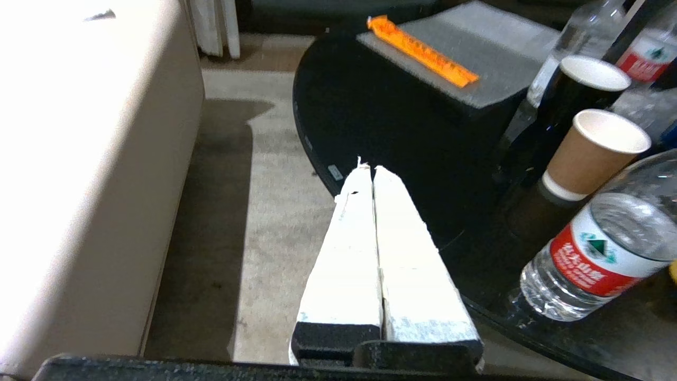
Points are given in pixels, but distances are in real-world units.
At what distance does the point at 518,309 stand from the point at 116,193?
0.497 metres

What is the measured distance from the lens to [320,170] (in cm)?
44.2

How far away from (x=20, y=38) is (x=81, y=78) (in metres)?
0.165

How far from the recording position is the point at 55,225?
360mm

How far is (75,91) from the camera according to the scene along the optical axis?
49.6 centimetres

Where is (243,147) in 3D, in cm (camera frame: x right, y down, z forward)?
(-30.5, -15.6, 110.1)

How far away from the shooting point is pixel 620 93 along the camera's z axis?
46.4 centimetres

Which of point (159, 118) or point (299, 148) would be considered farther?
point (299, 148)

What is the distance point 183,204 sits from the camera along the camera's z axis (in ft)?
3.039

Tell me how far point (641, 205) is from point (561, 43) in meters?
0.417

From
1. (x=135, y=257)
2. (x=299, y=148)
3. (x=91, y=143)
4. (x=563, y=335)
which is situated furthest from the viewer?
(x=299, y=148)

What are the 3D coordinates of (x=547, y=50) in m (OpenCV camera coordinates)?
(0.477, -0.333, 0.770)

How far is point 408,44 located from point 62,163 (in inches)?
23.89

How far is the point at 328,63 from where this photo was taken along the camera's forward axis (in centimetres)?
62.8

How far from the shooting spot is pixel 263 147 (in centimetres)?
111.3

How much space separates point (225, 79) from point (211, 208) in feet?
2.200

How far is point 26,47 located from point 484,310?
766 millimetres

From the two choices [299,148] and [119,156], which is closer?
[119,156]

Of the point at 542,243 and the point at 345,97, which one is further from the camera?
the point at 345,97

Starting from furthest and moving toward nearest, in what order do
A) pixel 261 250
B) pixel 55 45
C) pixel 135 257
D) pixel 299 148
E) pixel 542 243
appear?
pixel 299 148 > pixel 261 250 > pixel 55 45 > pixel 135 257 > pixel 542 243

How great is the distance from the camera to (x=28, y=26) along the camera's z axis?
589 mm

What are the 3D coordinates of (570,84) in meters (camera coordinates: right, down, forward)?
(0.327, -0.157, 0.477)

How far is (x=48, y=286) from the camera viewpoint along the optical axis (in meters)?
0.328
